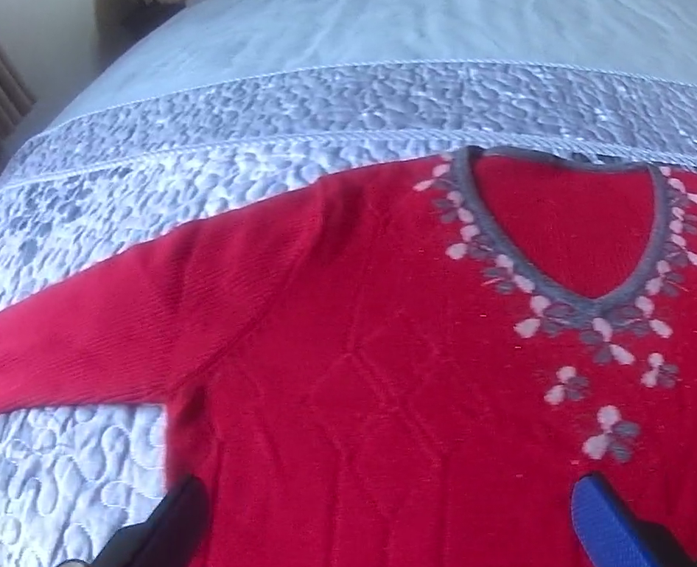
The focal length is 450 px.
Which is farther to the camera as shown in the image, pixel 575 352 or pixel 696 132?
pixel 696 132

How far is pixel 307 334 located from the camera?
0.249m

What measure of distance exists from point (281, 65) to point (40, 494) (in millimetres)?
522

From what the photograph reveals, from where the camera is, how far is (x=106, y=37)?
1.282 m

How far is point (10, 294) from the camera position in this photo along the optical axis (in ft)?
1.122

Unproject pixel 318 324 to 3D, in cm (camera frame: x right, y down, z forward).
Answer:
(-1.7, 2.2, 25.2)

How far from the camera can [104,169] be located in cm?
44.4

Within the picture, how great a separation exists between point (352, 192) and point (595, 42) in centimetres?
41.0

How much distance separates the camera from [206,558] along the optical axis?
17.2cm

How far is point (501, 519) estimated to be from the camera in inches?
6.37

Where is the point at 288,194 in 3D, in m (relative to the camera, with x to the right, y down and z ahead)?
(-0.045, -0.067, 0.331)

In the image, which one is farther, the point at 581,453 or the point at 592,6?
the point at 592,6

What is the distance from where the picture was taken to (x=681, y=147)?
0.310 metres

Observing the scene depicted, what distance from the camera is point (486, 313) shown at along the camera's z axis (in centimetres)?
23.8

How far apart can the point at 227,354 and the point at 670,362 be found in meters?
0.245

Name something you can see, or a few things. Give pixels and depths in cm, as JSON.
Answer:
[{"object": "quilted bed", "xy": [45, 509], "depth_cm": 20.0}]

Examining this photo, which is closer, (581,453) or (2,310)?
(581,453)

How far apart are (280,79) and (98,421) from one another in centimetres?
41.2
